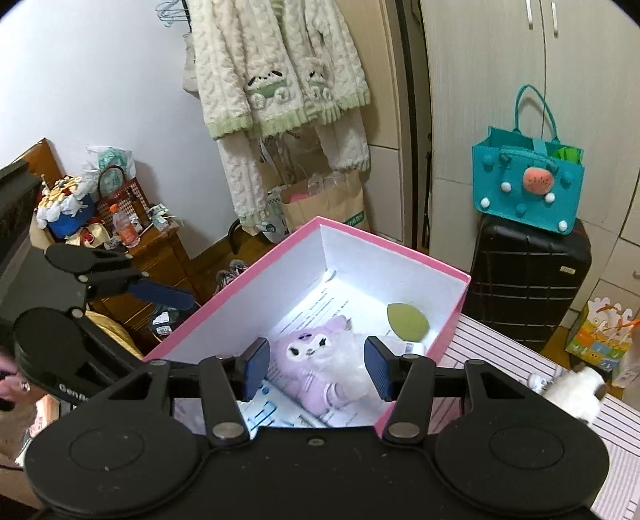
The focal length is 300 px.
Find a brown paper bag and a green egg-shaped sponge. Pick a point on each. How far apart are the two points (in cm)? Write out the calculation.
Brown paper bag: pixel (341, 203), depth ≈ 110.8 cm
Green egg-shaped sponge: pixel (407, 322), depth ≈ 34.1 cm
Difference in the image plane ≈ 33.5 cm
Depth difference = 110.8 - 34.1 = 76.7 cm
Distance = sqrt(difference in the image plane^2 + depth difference^2) = sqrt(33.5^2 + 76.7^2) = 83.7 cm
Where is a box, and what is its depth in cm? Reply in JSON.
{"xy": [332, 268], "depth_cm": 42.6}
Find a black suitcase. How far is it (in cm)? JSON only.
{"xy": [527, 273], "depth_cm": 67.2}
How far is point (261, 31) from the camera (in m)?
0.616
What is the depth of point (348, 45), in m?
0.750
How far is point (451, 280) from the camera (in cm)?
28.1
